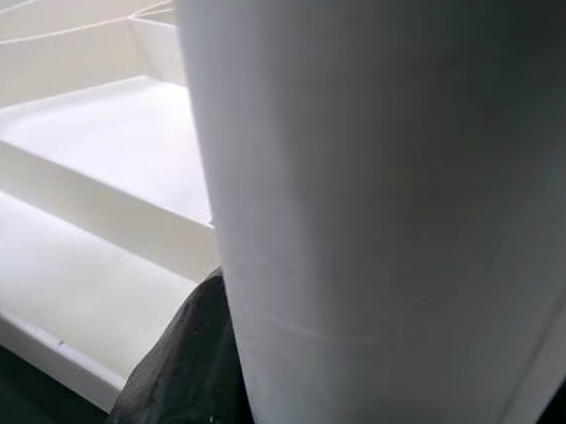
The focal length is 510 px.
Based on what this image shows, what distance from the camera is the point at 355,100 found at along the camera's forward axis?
0.045 metres

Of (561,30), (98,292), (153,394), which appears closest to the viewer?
(561,30)

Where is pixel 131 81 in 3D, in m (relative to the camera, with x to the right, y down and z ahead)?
(-0.083, -0.072, 0.287)

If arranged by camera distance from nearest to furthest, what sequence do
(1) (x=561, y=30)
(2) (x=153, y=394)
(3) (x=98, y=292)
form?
1. (1) (x=561, y=30)
2. (2) (x=153, y=394)
3. (3) (x=98, y=292)

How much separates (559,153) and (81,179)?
16.1cm

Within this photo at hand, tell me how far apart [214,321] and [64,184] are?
0.455 ft

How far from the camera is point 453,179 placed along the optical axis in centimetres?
4.7

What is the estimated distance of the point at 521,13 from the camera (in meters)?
0.039

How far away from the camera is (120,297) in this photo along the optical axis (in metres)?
0.162

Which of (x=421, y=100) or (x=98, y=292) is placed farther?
(x=98, y=292)

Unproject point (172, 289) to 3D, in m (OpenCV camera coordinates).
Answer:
(-0.035, 0.025, 0.163)

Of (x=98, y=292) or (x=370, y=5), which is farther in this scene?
(x=98, y=292)

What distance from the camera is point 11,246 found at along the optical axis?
0.188 meters

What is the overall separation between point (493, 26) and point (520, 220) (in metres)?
0.019

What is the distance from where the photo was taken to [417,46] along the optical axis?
4.1 centimetres

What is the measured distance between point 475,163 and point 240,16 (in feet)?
0.084

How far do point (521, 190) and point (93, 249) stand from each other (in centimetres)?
16.3

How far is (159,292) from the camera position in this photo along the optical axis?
16.3 cm

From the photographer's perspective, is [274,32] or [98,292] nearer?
[274,32]

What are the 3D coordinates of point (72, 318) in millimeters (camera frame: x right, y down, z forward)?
(-62, 32, 153)

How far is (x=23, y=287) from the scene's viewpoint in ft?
0.550

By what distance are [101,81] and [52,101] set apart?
27 millimetres

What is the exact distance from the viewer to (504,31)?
0.040 m
